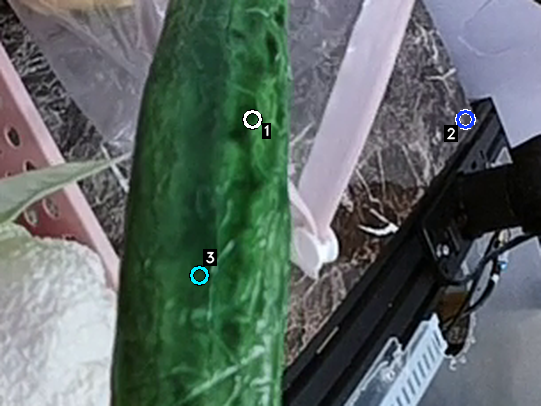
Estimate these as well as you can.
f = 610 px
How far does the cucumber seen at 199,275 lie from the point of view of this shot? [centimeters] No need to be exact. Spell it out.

nine centimetres

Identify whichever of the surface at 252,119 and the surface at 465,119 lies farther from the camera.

the surface at 465,119

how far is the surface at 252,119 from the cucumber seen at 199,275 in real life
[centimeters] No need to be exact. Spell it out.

three centimetres

